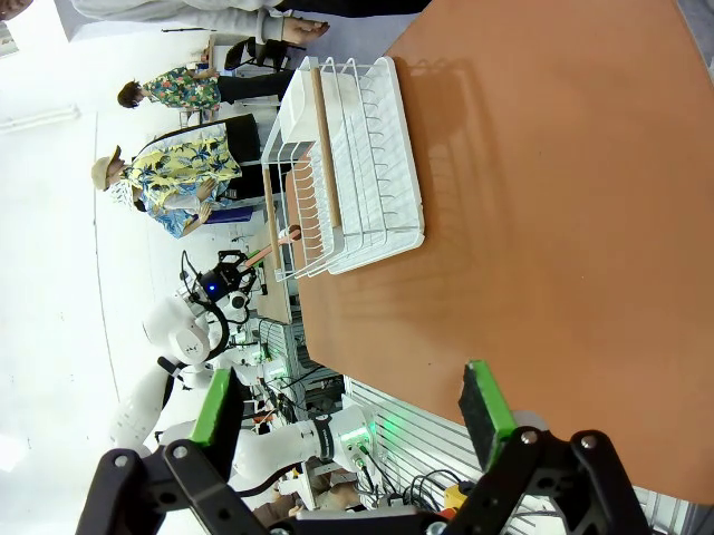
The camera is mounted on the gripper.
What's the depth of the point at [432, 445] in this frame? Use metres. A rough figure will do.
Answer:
0.79 metres
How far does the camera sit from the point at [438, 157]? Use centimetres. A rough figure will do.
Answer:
54 centimetres
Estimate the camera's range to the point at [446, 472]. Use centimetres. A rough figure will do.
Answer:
73 centimetres
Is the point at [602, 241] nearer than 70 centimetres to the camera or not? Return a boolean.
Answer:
true
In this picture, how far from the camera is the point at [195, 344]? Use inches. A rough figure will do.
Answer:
35 inches
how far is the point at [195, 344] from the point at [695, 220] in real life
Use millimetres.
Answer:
935 millimetres
